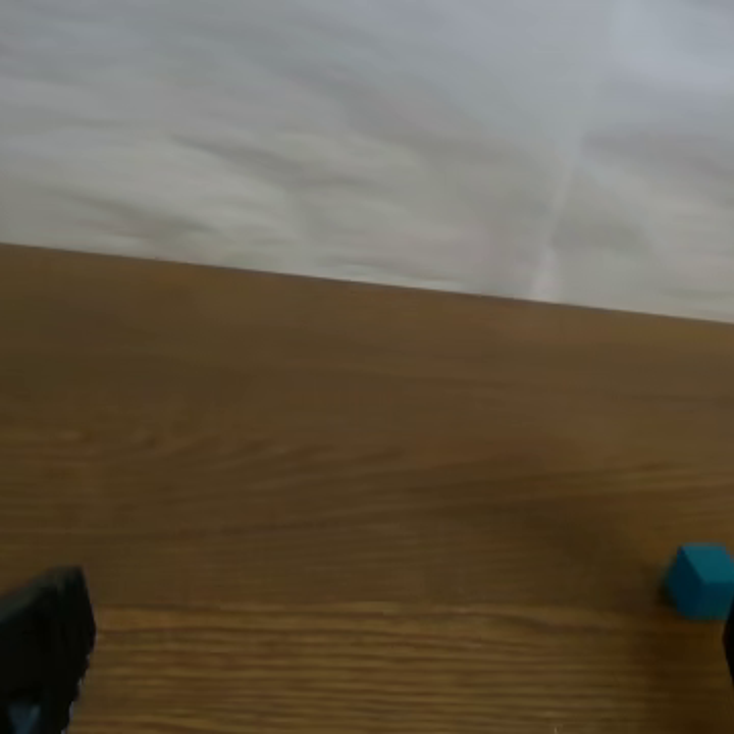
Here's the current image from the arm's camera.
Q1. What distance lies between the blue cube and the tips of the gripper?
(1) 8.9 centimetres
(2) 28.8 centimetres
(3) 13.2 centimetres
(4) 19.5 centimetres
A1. 2

